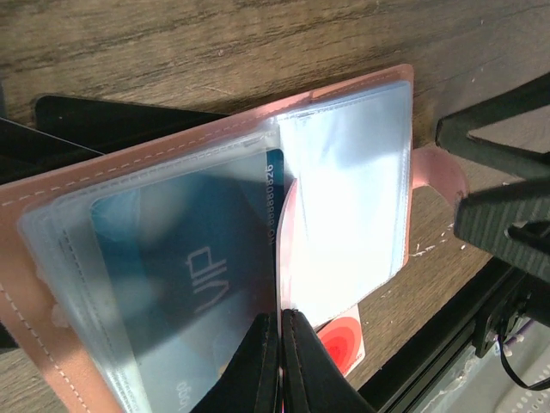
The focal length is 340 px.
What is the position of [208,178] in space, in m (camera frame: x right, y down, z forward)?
(-0.019, -0.008, 0.089)

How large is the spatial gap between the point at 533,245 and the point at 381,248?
0.066 metres

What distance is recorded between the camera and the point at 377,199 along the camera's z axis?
147 millimetres

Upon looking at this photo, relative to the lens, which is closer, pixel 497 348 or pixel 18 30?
pixel 18 30

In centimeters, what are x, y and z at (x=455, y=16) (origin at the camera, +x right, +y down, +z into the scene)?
(8.0, -8.8, 15.2)

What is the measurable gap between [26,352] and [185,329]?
0.128 ft

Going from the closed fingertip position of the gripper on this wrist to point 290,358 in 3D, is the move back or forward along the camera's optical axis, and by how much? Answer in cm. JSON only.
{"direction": "back", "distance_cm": 2.7}

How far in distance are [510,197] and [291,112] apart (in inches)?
2.80

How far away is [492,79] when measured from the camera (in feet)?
0.631

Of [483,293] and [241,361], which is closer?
[241,361]

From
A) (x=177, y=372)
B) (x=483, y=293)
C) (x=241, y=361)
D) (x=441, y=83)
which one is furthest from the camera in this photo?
(x=483, y=293)

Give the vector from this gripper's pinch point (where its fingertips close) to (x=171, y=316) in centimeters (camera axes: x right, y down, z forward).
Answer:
(-3.2, -0.4, 0.2)

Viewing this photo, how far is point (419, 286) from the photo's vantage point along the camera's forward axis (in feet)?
0.739

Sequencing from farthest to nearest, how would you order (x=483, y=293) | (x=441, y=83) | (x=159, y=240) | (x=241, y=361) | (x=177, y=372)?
(x=483, y=293), (x=441, y=83), (x=177, y=372), (x=159, y=240), (x=241, y=361)

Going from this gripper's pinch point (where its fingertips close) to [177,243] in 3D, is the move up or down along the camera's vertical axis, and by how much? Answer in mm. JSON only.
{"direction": "up", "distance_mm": 25}

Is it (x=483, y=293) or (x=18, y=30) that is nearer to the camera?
(x=18, y=30)

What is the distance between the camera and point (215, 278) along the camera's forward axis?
4.04 inches

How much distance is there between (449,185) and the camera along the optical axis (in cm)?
14.9

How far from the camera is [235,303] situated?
11.1 cm

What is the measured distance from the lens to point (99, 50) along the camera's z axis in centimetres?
7.6

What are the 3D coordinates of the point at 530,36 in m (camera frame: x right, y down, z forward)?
(0.154, -0.105, 0.203)

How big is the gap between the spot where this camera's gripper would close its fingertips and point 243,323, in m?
0.026

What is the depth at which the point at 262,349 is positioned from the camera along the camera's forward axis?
70 mm

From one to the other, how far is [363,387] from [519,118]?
0.713 ft

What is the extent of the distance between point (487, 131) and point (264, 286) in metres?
0.183

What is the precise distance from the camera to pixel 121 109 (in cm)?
8.2

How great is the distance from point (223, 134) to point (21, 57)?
0.047 m
